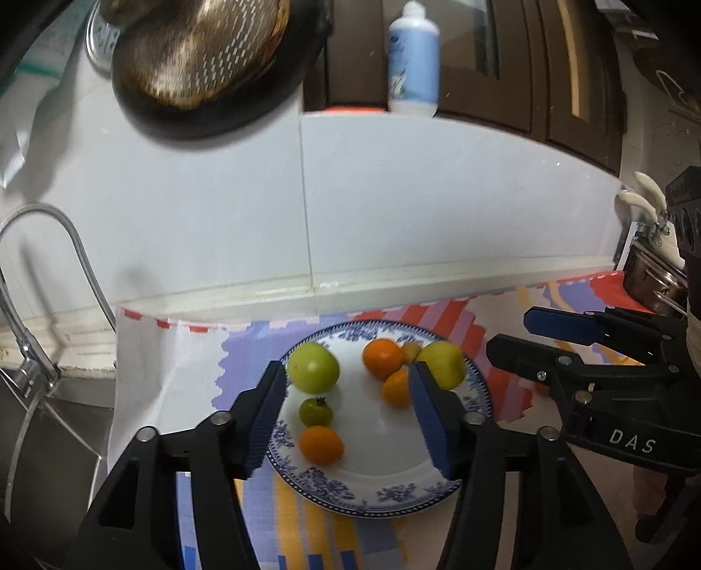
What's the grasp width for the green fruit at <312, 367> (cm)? ~5 cm
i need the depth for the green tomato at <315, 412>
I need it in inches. ~8 in
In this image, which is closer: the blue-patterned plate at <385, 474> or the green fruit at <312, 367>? the blue-patterned plate
